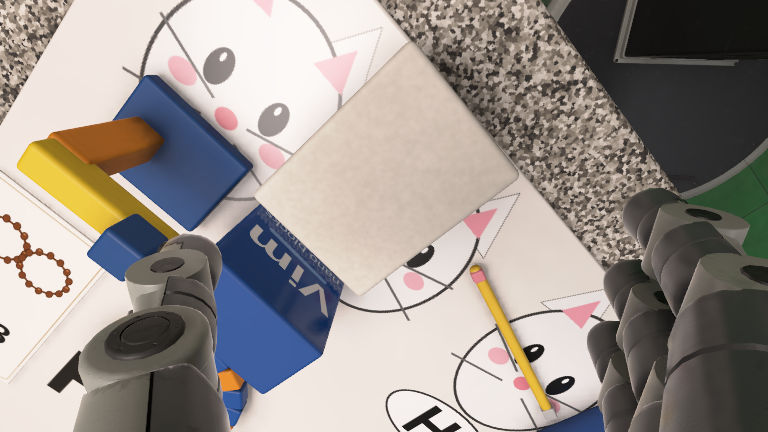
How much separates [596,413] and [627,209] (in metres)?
0.478

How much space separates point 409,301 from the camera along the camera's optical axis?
0.458 meters

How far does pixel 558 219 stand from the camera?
0.405 m

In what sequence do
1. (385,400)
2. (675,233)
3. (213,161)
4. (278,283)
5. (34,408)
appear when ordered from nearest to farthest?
1. (675,233)
2. (278,283)
3. (213,161)
4. (385,400)
5. (34,408)

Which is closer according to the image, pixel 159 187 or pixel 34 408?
pixel 159 187

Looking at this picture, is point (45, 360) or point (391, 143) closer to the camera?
point (391, 143)

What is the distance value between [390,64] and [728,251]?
199mm

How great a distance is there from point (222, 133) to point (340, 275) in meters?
0.214

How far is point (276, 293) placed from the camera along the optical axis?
321 millimetres

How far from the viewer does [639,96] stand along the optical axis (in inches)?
31.48

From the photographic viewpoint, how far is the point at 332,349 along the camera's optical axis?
1.621 feet

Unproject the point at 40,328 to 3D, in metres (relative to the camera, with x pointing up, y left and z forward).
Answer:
(-0.155, 0.472, 0.510)

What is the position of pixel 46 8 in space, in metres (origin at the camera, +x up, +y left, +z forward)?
(0.205, 0.333, 0.366)

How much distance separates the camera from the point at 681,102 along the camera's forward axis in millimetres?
798

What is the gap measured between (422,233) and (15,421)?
29.89 inches

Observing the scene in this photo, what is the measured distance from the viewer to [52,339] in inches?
20.49

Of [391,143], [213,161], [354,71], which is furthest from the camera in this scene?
[213,161]

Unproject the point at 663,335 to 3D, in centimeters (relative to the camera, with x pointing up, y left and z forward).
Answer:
(-3.4, -8.0, 10.7)

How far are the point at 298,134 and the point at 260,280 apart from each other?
15.9 centimetres

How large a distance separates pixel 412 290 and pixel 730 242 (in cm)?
36.7

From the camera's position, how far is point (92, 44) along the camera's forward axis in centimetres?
36.9

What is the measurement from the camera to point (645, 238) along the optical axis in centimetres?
12.4

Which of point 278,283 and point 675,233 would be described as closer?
point 675,233
